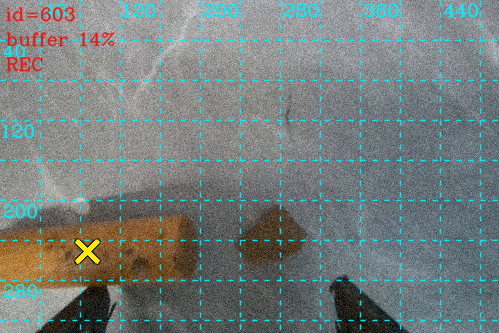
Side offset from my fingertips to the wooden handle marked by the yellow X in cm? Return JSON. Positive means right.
{"right_cm": -5.0}
